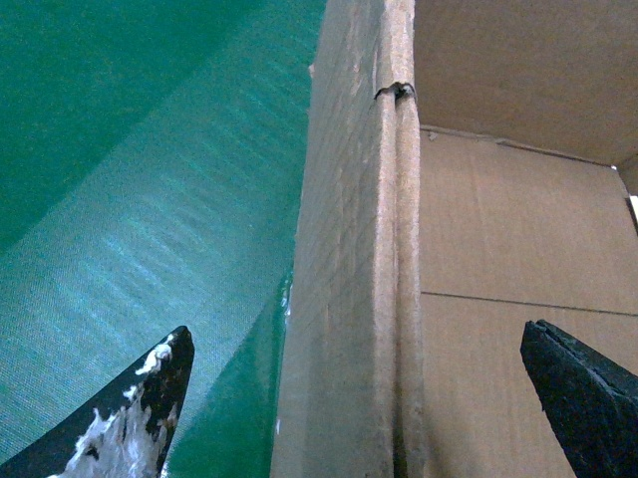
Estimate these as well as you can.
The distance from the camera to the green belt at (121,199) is 272 mm.
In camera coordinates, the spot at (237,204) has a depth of 289 mm.
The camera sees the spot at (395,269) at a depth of 78 mm.
